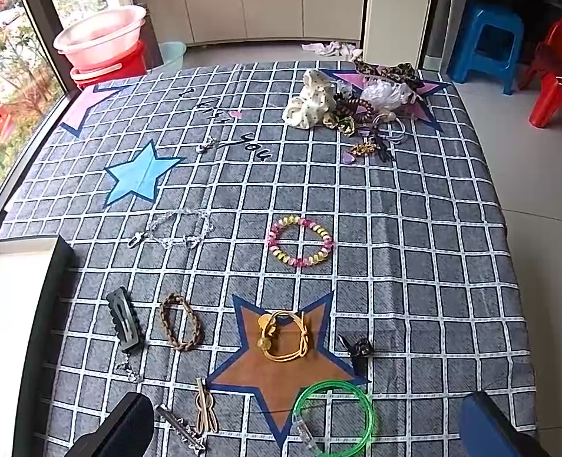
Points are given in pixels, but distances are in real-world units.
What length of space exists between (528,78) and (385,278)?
6.128ft

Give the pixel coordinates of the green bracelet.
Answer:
(334, 420)

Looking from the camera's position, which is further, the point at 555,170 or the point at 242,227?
the point at 555,170

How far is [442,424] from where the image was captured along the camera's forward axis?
288 millimetres

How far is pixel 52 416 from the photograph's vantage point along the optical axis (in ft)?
1.031

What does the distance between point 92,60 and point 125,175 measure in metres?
1.075

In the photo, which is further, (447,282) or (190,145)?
(190,145)

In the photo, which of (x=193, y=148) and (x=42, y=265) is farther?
(x=193, y=148)

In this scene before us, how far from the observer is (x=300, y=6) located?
5.122ft

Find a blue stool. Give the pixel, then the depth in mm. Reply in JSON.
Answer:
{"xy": [486, 38], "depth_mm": 1406}

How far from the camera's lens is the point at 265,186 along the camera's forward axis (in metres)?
0.469

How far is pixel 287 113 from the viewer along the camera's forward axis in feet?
1.760

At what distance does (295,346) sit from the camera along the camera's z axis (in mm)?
348

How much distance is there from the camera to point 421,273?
387 mm

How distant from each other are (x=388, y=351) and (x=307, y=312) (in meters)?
0.094

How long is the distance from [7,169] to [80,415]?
1.324m

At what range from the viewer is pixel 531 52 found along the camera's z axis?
140.2 cm

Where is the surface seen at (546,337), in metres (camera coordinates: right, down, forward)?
(0.802, 0.292, 0.841)

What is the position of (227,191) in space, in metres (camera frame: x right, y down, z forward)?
(-0.070, -0.049, 0.469)
